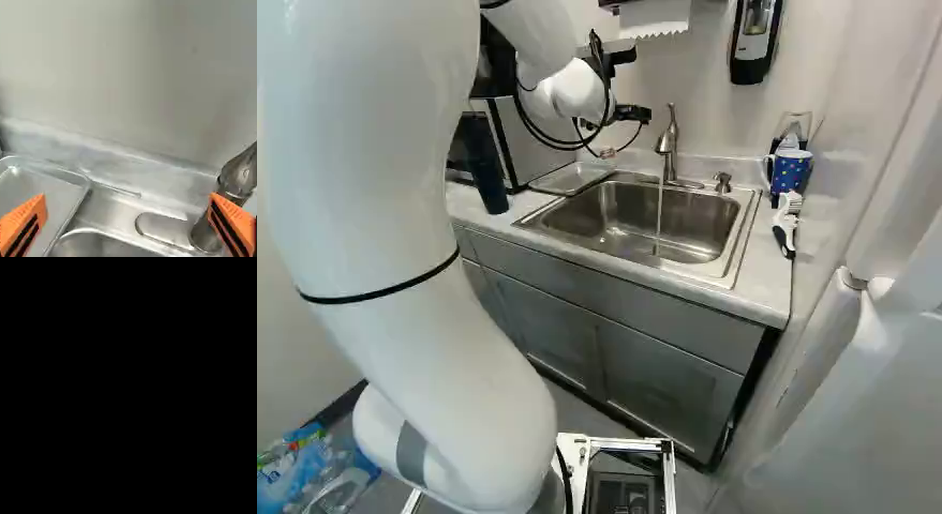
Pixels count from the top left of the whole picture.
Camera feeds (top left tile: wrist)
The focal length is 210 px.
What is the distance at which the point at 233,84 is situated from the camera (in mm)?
320

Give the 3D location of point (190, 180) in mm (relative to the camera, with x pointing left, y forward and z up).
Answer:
(-123, 405, -106)

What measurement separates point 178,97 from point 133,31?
12.4 centimetres

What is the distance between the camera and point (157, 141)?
16.21 inches

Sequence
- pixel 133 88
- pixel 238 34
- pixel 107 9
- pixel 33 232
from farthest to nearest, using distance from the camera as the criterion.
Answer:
pixel 133 88 > pixel 107 9 > pixel 238 34 > pixel 33 232

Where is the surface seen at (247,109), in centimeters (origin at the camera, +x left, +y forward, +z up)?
(-18.7, 33.2, 2.8)

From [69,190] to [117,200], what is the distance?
4.11 inches

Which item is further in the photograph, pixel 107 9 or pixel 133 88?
pixel 133 88

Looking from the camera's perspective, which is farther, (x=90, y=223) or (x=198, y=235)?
(x=90, y=223)

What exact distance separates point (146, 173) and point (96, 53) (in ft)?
0.817

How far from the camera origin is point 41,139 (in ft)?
1.534

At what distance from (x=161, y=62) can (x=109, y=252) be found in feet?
1.159

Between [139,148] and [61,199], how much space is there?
0.194m

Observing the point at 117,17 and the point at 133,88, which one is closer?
the point at 117,17

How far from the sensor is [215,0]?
278 mm

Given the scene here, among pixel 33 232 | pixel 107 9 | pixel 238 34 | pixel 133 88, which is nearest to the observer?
pixel 33 232

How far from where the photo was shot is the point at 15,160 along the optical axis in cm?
47.7

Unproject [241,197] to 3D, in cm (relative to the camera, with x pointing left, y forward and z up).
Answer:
(-15.0, 26.4, -9.2)

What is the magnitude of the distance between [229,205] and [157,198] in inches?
11.97

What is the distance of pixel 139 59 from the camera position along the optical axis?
34.2 centimetres

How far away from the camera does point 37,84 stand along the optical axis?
42.3cm

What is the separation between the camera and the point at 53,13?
34.4 centimetres

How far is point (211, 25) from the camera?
29.3 cm
